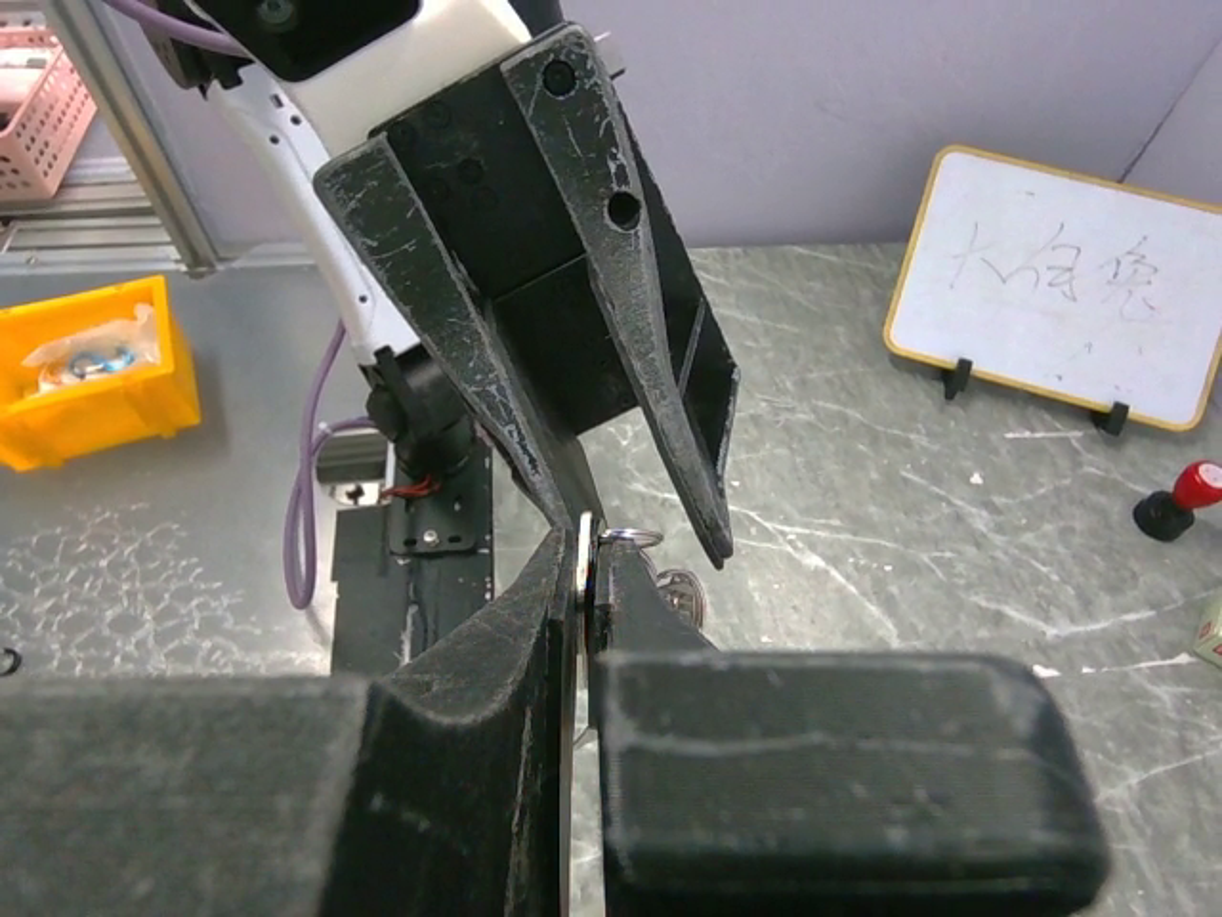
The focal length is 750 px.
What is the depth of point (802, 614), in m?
0.593
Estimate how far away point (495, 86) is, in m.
0.180
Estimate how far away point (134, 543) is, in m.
0.595
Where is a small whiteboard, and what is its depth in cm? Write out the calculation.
Position in the image: (1075, 285)
Endpoints: (1039, 392), (1097, 180)
Span in pixels = √((1097 − 1039)² + (392 − 180)²) = 220 px
Physical span ≈ 21.0 cm
Depth = focal length × physical span / span in pixels = 750 × 21.0 / 220 = 71.6 cm
